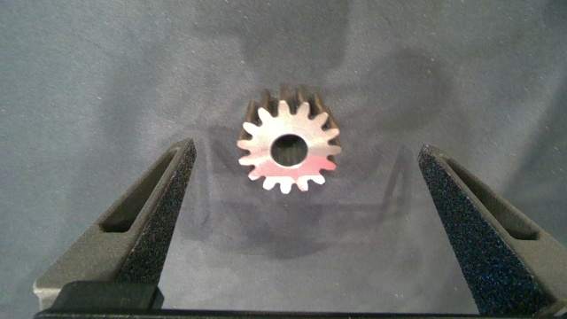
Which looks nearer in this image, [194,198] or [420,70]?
[420,70]

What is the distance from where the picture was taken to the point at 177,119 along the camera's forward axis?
0.133 meters

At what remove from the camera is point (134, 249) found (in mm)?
71

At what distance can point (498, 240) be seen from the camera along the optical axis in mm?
76

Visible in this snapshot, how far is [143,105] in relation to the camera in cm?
12.9

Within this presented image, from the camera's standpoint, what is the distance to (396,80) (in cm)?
12.7

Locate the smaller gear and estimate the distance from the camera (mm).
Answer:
(289, 145), 124 mm

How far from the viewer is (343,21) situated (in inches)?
4.51

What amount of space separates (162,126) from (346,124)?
87 millimetres

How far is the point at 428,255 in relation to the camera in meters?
0.183

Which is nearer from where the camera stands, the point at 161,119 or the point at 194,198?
the point at 161,119

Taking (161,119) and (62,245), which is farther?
(62,245)

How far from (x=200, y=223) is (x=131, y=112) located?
0.234ft

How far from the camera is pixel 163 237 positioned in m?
0.091

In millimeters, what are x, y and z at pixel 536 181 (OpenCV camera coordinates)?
(139, 12, 156)

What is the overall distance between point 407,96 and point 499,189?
0.083 metres

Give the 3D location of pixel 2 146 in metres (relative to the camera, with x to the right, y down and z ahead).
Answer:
(-0.135, -0.006, 0.137)

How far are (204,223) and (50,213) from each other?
0.084 m
